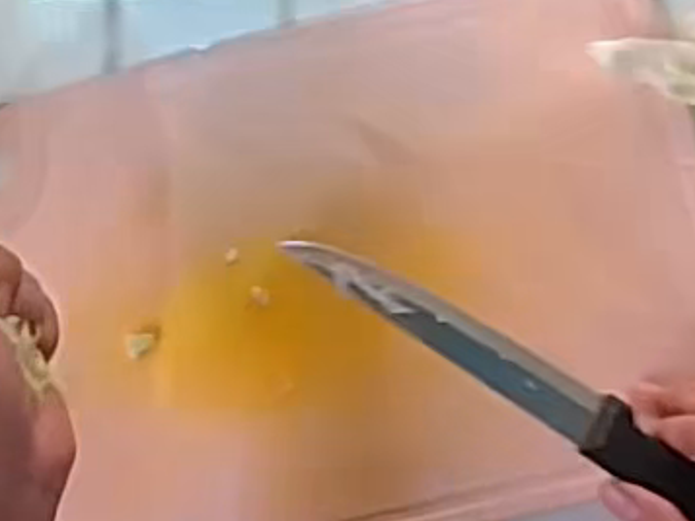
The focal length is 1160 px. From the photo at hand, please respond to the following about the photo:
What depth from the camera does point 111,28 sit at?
0.559 m

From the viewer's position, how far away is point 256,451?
0.527 meters

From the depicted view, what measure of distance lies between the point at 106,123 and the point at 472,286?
18.6cm

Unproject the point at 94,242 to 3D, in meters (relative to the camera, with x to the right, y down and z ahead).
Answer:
(-0.116, -0.009, 0.532)

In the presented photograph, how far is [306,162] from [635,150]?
0.492ft

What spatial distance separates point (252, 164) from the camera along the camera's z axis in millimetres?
537

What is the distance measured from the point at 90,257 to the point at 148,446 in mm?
90

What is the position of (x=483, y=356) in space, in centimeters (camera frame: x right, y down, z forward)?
(5.4, 3.8, 45.8)

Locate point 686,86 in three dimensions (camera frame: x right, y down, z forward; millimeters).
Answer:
(149, -77, 506)

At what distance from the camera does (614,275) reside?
51.4 cm

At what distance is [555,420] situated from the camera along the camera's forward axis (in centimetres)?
46.1

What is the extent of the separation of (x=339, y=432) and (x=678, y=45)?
0.749 feet

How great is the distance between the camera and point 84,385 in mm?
525

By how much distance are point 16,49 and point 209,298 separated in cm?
14.9

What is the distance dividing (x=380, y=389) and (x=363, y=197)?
0.292 feet

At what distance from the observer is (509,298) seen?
0.523 metres

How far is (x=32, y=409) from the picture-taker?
41.8 cm

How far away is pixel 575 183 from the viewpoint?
0.522 meters
